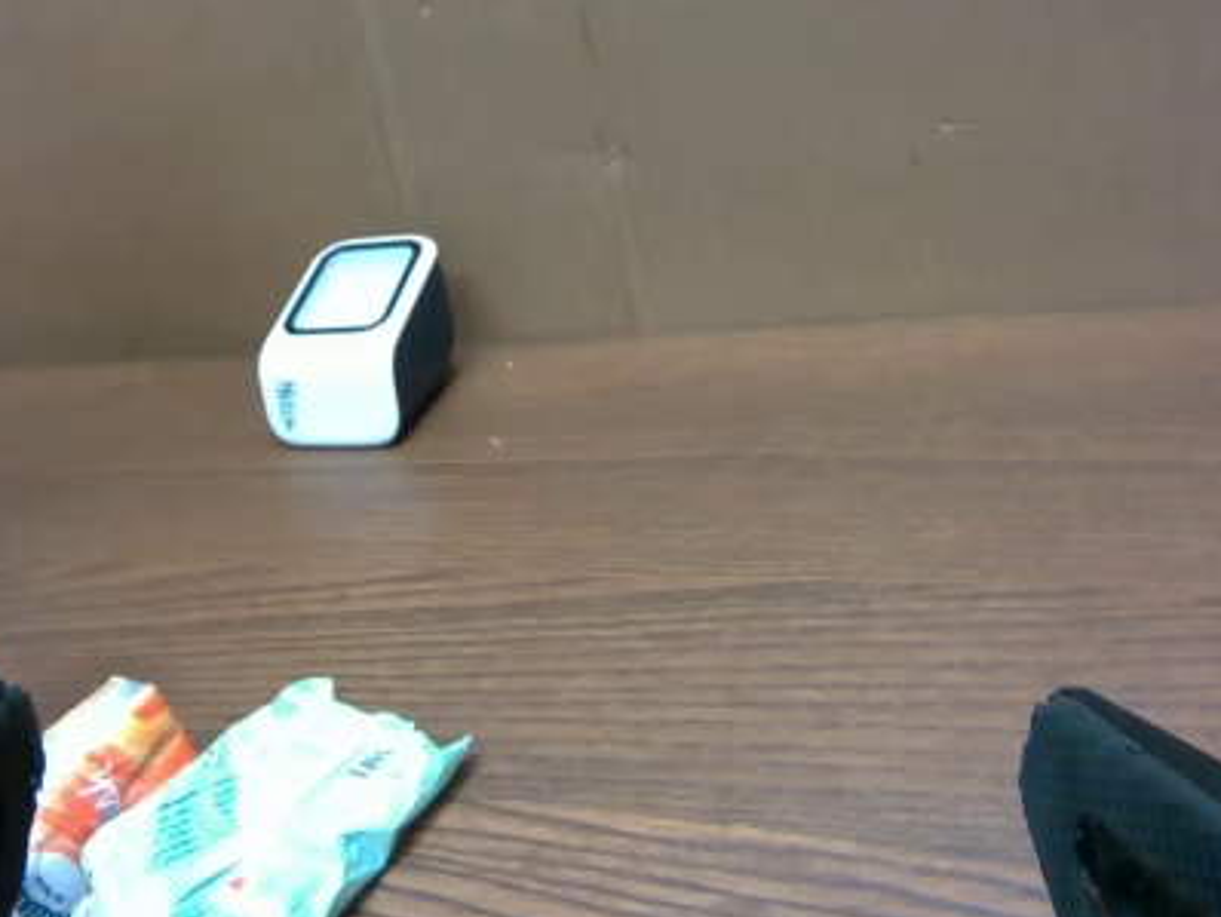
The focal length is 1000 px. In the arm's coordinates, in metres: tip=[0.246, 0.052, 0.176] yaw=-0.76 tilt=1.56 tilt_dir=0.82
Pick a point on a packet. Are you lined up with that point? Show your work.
Packet: at (250, 847)
Going straight down, the gripper lands: below the image
Gap right in the image ≈ -0.122 m
Gap up in the image ≈ 0.135 m
Image right, in the arm's axes = (cos(yaw), sin(yaw)) = (cos(-0.76), sin(-0.76)) = (0.725, -0.689)
Image up, in the arm's axes = (-sin(yaw), cos(yaw)) = (0.689, 0.725)
Move = gap right × image right + gap up × image up = -0.122 × (0.725, -0.689) + 0.135 × (0.689, 0.725) = (0.005, 0.182) m
New position = tip + move = (0.246, 0.052) + (0.005, 0.182) = (0.251, 0.234) m
Length of the move = √(0.005² + 0.182²) = 0.182 m
Lined up (within 0.02 m)? 0.182 ≥ 0.02, so no
